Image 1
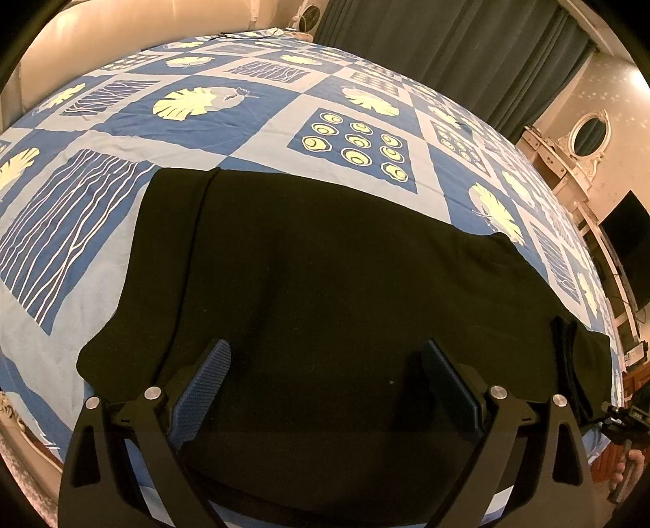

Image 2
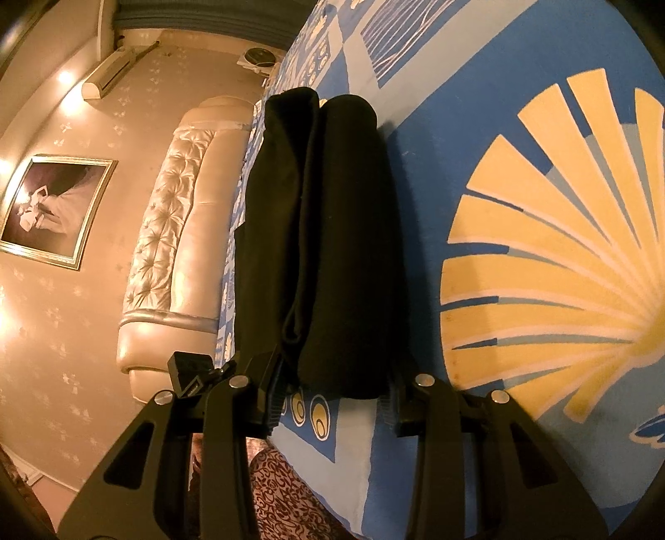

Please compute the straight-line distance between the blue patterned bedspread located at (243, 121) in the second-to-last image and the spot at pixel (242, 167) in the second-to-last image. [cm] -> 10.0 centimeters.
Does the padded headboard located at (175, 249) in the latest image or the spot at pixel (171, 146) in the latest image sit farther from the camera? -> The spot at pixel (171, 146) in the latest image.
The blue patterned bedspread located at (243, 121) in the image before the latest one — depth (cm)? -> 23.7 centimeters.
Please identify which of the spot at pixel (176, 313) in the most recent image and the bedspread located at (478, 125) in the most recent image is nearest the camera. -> The bedspread located at (478, 125) in the most recent image.
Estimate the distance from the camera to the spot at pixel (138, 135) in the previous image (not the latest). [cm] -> 17.9 centimeters.
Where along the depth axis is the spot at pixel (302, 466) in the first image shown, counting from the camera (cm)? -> 7.9 centimeters.
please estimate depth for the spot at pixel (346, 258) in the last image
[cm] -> 9.0 centimeters.
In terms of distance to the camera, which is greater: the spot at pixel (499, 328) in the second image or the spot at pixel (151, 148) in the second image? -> The spot at pixel (151, 148) in the second image.
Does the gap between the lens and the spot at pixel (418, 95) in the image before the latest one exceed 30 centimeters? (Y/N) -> Y.
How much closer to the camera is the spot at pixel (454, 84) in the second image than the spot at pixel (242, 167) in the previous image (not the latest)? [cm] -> 9.8 centimeters.
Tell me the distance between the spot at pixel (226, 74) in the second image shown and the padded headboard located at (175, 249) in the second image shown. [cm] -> 194.5 centimeters.
